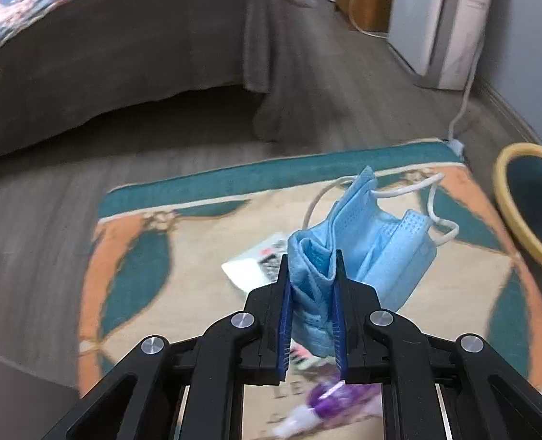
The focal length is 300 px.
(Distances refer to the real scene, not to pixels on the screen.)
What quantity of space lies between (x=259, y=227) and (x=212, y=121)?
61.6cm

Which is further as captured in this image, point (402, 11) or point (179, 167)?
point (402, 11)

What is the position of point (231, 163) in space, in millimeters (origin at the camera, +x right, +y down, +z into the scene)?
(-101, -139, 728)

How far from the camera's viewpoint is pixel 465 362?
0.052 meters

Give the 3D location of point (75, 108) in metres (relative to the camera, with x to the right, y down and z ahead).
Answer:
(-0.610, -0.309, 0.708)

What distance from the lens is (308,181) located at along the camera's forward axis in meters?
0.352

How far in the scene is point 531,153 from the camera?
33.1 cm

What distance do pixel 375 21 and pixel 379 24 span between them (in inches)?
1.23

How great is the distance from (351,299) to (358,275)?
36mm

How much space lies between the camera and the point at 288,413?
0.215 meters

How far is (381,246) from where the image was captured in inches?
4.77

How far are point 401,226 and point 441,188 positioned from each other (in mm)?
266

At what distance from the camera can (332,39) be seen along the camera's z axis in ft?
3.985

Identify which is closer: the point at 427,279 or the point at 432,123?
the point at 427,279

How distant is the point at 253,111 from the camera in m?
0.856

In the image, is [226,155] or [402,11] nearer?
[226,155]

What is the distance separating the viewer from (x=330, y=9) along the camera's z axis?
1598mm

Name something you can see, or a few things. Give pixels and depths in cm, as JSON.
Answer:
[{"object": "bed", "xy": [120, 31], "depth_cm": 56.0}, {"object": "bottle", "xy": [338, 398], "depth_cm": 19.6}, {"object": "face mask", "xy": [361, 248], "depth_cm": 12.3}, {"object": "appliance", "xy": [443, 16], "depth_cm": 67.3}, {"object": "mat", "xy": [159, 257], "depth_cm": 31.4}]
